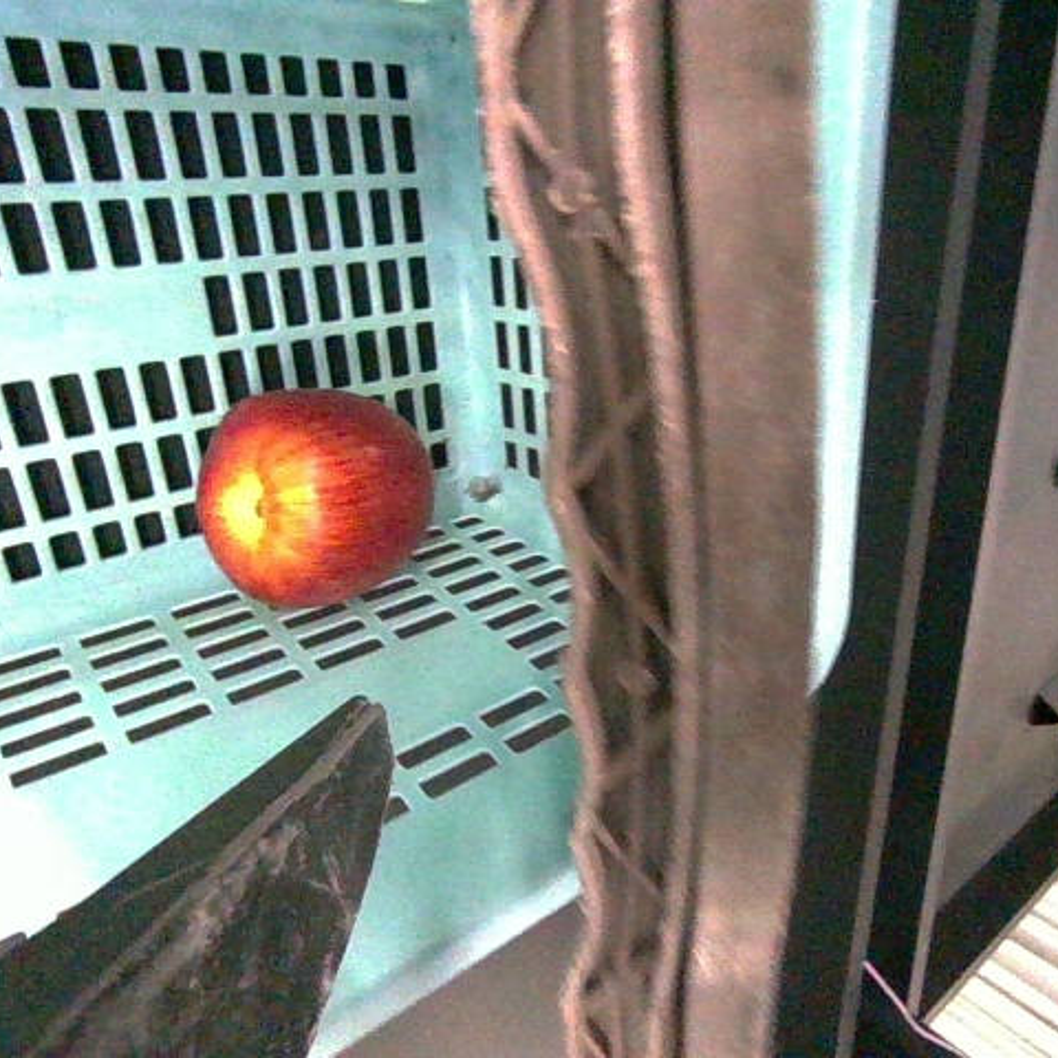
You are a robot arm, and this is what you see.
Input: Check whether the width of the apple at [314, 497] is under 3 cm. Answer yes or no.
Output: no
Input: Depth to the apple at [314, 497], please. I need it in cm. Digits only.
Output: 30.4
